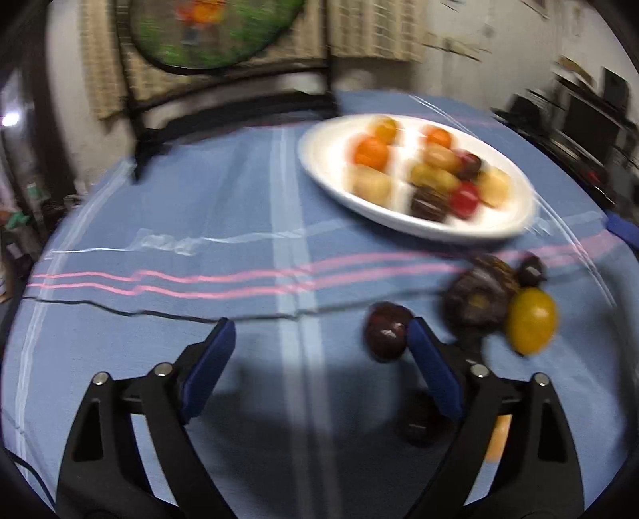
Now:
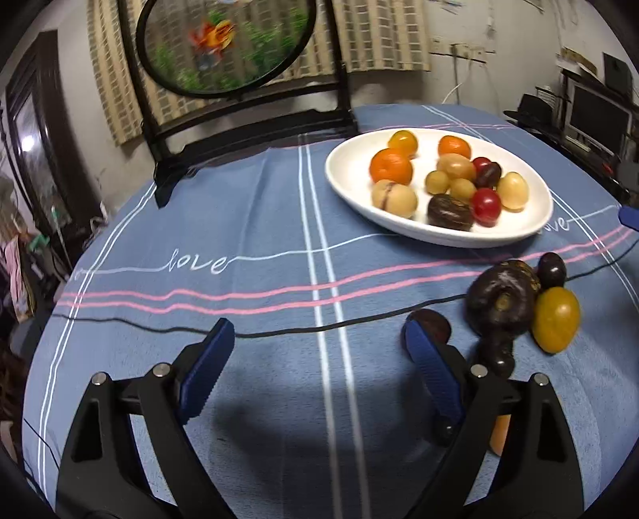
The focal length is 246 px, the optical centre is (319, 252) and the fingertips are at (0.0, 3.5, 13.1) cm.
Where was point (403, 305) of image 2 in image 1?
[374, 296]
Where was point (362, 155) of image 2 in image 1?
[340, 139]
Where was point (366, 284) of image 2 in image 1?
[337, 273]
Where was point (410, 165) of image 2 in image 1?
[389, 153]
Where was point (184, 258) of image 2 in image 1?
[154, 238]
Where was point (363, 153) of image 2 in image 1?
[341, 137]
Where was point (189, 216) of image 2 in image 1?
[162, 195]
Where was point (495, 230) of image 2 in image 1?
[473, 224]
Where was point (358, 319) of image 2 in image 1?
[328, 308]
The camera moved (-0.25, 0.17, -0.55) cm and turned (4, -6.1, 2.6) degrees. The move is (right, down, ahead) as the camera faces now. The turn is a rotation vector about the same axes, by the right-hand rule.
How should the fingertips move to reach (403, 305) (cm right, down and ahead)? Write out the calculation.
In image 1: (374, 296)
Lens distortion: small
Corrected for the turn = (374, 296) rotated by (-4, 6.1, -2.6) degrees = (406, 312)
Parallax in y = 312 - 305 = 7 px, too small to triangulate
Depth: about 15.2 cm
Right of the camera: about 5.5 cm
Down from the camera: about 3.4 cm
Offset = (right, down, depth) - fingertips = (5.5, 3.4, 15.2) - (0.0, 3.5, 13.1) = (5.5, -0.1, 2.1) cm
Between the fingers? no
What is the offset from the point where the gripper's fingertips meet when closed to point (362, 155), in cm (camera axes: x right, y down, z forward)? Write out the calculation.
In image 1: (340, 139)
Lens distortion: small
Corrected for the turn = (340, 139) rotated by (-4, 6.1, -2.6) degrees = (361, 156)
Parallax in x = 361 - 362 = -1 px, too small to triangulate
Depth: about 29.5 cm
Right of the camera: about 5.5 cm
Down from the camera: about -12.4 cm
Offset = (right, down, depth) - fingertips = (5.5, -12.4, 29.5) - (0.0, 3.5, 13.1) = (5.5, -15.9, 16.4) cm
Between the fingers? no
